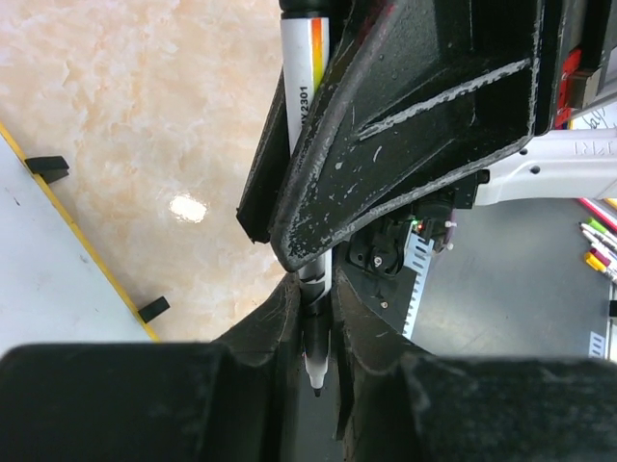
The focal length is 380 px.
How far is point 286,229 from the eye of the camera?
8.8 cm

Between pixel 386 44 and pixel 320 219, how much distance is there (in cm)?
4.1

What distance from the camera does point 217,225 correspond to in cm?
39.1

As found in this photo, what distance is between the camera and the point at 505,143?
0.338 feet

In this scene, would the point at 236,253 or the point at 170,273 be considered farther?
the point at 236,253

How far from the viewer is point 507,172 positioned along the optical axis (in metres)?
0.330

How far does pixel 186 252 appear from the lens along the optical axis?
0.373 m

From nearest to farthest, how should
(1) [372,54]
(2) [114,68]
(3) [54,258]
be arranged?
1. (1) [372,54]
2. (3) [54,258]
3. (2) [114,68]

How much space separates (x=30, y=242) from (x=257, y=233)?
0.863ft

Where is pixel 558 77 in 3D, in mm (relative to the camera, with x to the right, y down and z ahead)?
(61, -38, 93)

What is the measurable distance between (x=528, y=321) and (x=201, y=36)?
57.9cm

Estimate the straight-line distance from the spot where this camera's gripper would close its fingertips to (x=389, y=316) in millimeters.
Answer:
324

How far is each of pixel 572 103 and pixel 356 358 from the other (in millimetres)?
91

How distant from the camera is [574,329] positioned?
58.5 cm

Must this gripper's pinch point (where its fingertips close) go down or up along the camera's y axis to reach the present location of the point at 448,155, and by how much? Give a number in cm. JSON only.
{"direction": "up", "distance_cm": 4.1}

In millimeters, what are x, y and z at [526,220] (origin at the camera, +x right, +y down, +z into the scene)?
(334, -17, 585)

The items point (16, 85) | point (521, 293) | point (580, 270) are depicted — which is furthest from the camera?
point (580, 270)

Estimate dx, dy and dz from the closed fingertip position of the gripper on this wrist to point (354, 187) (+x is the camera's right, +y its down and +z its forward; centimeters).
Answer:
(0.9, -3.0, -5.6)

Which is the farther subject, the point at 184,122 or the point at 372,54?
the point at 184,122

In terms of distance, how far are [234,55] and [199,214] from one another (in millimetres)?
194

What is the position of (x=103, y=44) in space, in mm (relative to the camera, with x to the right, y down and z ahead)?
(-211, -188, 374)

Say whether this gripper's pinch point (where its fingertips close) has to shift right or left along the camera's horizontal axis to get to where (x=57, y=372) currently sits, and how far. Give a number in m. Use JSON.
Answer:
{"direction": "left", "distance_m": 0.024}

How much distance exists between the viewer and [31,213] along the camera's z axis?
0.291 m

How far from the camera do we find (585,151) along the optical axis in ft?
1.037

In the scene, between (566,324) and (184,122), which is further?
(566,324)

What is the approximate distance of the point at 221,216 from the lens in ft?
1.292

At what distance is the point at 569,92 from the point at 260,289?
33.7cm
